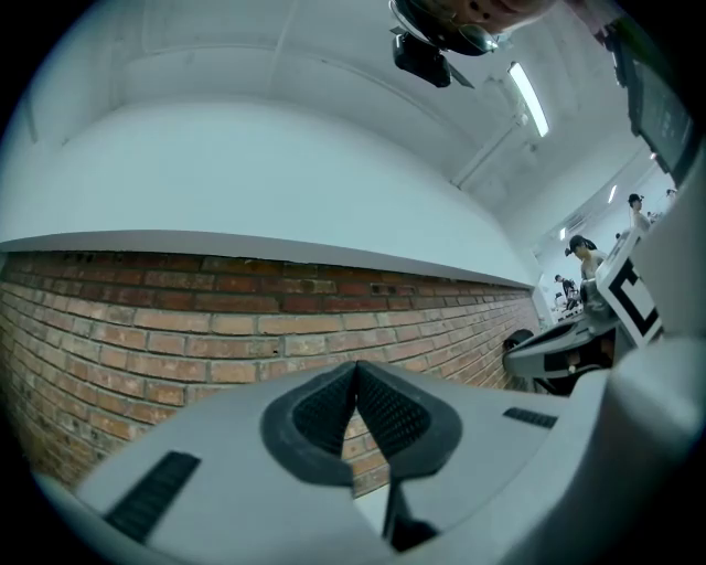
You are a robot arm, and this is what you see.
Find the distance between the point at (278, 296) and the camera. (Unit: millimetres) around 436 millimetres
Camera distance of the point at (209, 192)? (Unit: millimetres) around 325 millimetres
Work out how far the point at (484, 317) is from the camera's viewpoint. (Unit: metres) around 0.861 metres
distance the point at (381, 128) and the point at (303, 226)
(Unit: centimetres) around 179.9 centimetres
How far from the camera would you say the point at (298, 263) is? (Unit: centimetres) around 50.6 centimetres
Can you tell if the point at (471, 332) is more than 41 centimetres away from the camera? yes
